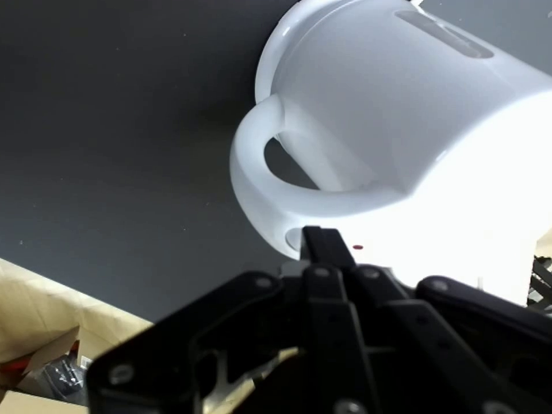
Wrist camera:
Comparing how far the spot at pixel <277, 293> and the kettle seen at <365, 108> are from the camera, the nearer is the spot at pixel <277, 293>.
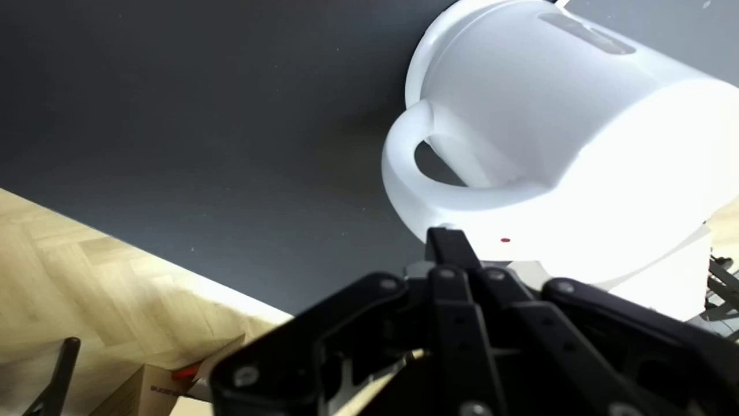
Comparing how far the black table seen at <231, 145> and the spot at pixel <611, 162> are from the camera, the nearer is the spot at pixel <611, 162>.
